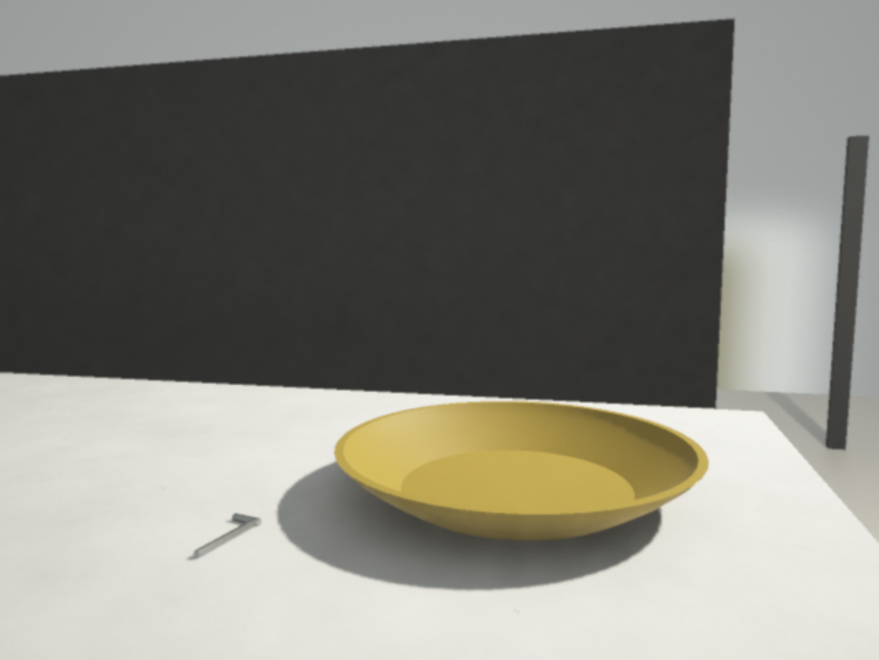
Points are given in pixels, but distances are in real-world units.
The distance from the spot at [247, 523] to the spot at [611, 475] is 0.19 m.
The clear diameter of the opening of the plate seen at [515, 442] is 0.18 m.
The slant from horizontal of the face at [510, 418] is 40 degrees.
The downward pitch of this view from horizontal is 7 degrees.
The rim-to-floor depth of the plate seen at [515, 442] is 0.02 m.
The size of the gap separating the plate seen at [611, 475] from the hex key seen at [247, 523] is 0.04 m.
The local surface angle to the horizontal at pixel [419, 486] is 0 degrees.
